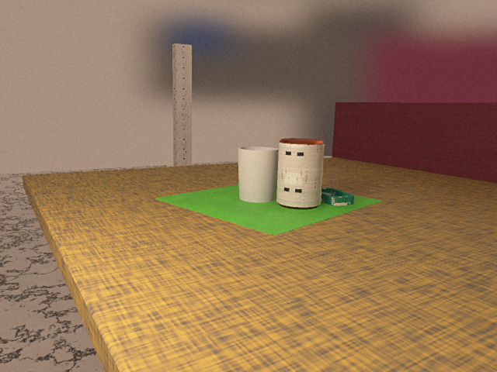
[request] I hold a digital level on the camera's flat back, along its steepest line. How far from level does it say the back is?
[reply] 79°
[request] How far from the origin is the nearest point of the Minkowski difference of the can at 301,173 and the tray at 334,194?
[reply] 1.5 centimetres
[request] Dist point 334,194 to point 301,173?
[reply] 13.1 centimetres
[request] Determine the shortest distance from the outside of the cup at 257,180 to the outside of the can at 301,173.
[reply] 0.7 centimetres
